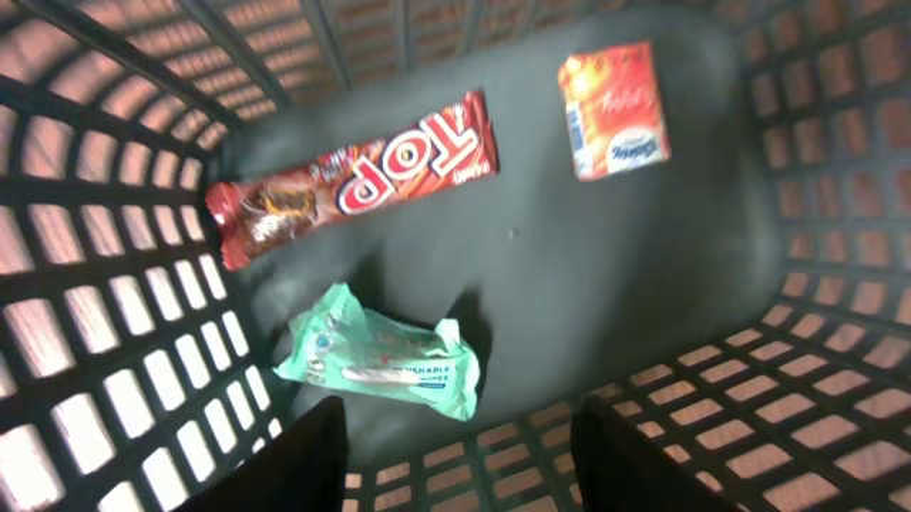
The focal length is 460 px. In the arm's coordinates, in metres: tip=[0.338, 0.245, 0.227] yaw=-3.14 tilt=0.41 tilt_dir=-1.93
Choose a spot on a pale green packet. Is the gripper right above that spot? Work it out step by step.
Pale green packet: at (362, 353)
Spot straight below the gripper: (408, 283)
Offset right in the image ≈ -0.027 m
Offset up in the image ≈ -0.034 m
Image right, in the arm's axes = (cos(yaw), sin(yaw)) = (cos(-3.14), sin(-3.14)) = (-1.000, -0.002)
Image up, in the arm's axes = (-sin(yaw), cos(yaw)) = (0.002, -1.000)
Move = offset right × image right + offset up × image up = -0.027 × (-1.000, -0.002) + (-0.034) × (0.002, -1.000) = (0.027, 0.034) m
Goal = tip + move = (0.338, 0.245) + (0.027, 0.034) = (0.365, 0.279) m
Length of the move = √(0.027² + 0.034²) = 0.043 m
Lined up (within 0.02 m)? 0.043 ≥ 0.02, so no
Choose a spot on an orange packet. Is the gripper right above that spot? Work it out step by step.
Orange packet: at (608, 84)
Spot straight below the gripper: (408, 283)
Offset right in the image ≈ 0.118 m
Offset up in the image ≈ 0.124 m
Image right, in the arm's axes = (cos(yaw), sin(yaw)) = (cos(-3.14), sin(-3.14)) = (-1.000, -0.002)
Image up, in the arm's axes = (-sin(yaw), cos(yaw)) = (0.002, -1.000)
Move = offset right × image right + offset up × image up = 0.118 × (-1.000, -0.002) + 0.124 × (0.002, -1.000) = (-0.118, -0.124) m
Goal = tip + move = (0.338, 0.245) + (-0.118, -0.124) = (0.220, 0.121) m
Length of the move = √((-0.118)² + (-0.124)²) = 0.171 m
Lined up (within 0.02 m)? 0.171 ≥ 0.02, so no
